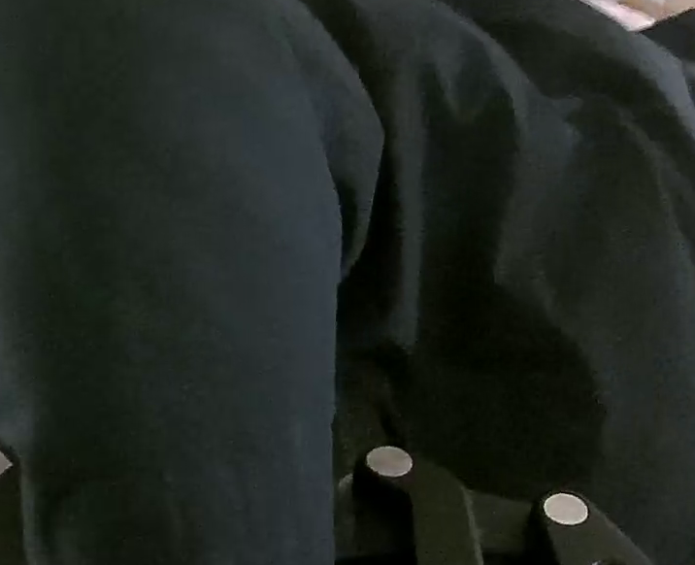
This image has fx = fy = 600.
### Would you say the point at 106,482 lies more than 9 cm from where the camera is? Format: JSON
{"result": false}

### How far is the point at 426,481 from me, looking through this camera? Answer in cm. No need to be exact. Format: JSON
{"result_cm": 8}

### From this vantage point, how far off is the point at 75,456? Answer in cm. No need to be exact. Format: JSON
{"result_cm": 6}

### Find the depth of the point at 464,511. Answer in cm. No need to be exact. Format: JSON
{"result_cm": 8}

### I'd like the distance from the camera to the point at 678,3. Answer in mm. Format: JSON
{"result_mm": 621}

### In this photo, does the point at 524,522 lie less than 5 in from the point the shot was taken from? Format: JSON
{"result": true}

